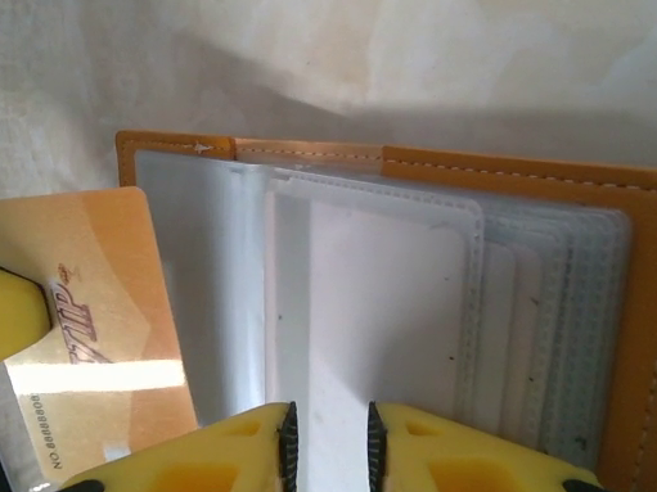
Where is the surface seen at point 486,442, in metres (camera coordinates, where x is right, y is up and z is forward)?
(0.023, -0.029, 0.073)

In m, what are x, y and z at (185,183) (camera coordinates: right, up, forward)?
(-0.042, 0.019, 0.150)

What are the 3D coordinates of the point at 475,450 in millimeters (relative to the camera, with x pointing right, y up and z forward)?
(21, -29, 71)

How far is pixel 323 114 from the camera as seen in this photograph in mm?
124

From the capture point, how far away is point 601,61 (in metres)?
0.079

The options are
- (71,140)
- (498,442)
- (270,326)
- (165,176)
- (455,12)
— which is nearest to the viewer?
(498,442)

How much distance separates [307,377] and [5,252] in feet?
0.273

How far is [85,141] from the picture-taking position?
239mm

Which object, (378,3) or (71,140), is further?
(71,140)

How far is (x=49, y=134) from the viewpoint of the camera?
10.90 inches

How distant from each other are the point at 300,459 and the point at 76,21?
0.222 m

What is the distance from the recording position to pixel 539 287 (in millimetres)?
74

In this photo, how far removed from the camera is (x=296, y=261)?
0.109 metres

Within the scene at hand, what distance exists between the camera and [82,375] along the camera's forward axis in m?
0.137

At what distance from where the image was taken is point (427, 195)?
0.278 feet

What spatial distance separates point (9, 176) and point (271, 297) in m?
0.318

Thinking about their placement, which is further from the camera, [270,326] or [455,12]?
[270,326]

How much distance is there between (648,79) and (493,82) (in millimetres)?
26

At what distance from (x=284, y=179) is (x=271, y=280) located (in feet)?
0.078

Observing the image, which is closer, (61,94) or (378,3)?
(378,3)

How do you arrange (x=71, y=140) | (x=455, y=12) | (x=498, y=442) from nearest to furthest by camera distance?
(x=498, y=442) < (x=455, y=12) < (x=71, y=140)

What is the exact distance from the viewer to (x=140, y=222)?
0.120m

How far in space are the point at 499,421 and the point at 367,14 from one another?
0.287 ft
